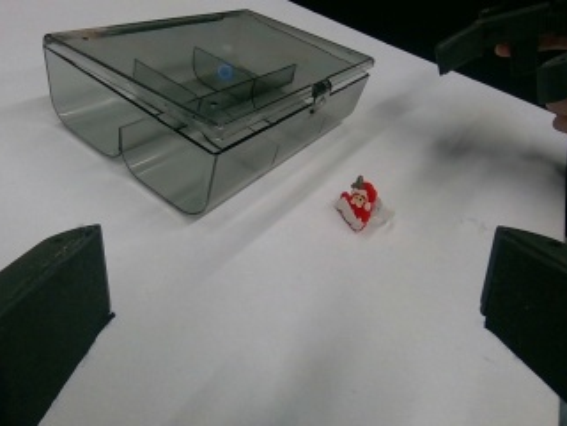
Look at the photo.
Prompt: camera to the spot at <199, 185> distance pls
Measure in millimeters. Digits only.
Response: 181

Prompt: If I'm looking through this camera, how far away is the toy at <362, 203> (millimeters)? Digits only.
Response: 220

Prompt: The box at <206, 98> vs the spot at <434, 78>, which is nearer the lens?
Response: box at <206, 98>

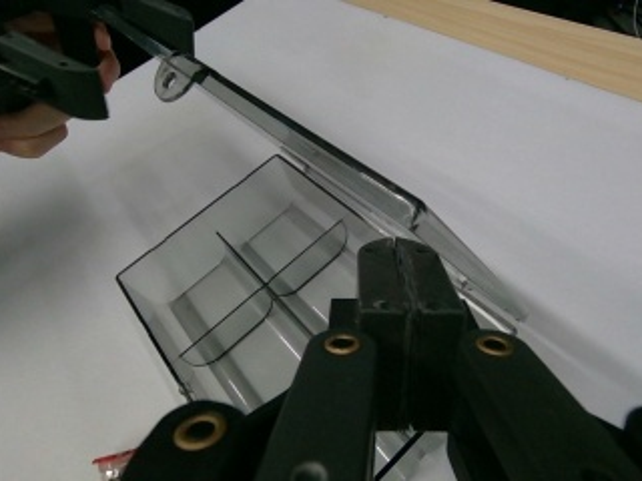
Prompt: camera to the box at <245, 271> distance pls
Measure in millimeters. Digits only.
Response: 291

Prompt: If I'm looking through this camera, how far away is the spot at <13, 59> (millimeters)? Digits only.
Response: 187

Prompt: The spot at <133, 103> vs the spot at <536, 117>, which is nearer the lens?
Response: spot at <536, 117>

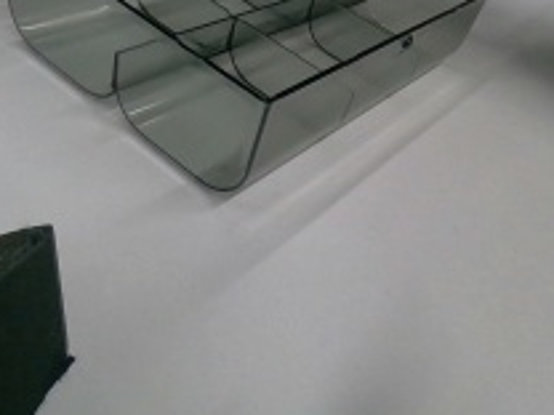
Prompt: camera to the box at <235, 35> distance pls
Measure in millimeters. Digits only.
Response: 241

Prompt: If I'm looking through this camera, how far away is the spot at <480, 147> (millimeters)? Digits only.
Response: 266

Prompt: The spot at <43, 251> vs the spot at <475, 62>, which is nearer the lens?
Response: spot at <43, 251>

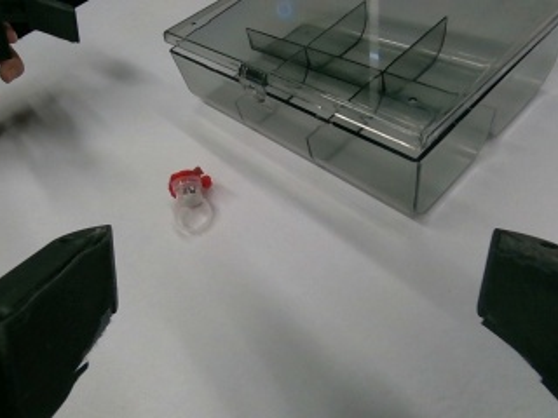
Prompt: camera to the box at <377, 82> distance pls
Measure in millimeters. Digits only.
Response: 215

Prompt: If I'm looking through this camera, how far away is the toy at <189, 195> (millimeters)? Digits only.
Response: 204

Prompt: The spot at <537, 141> vs the spot at <74, 215>, which is nearer the lens?
Response: spot at <537, 141>

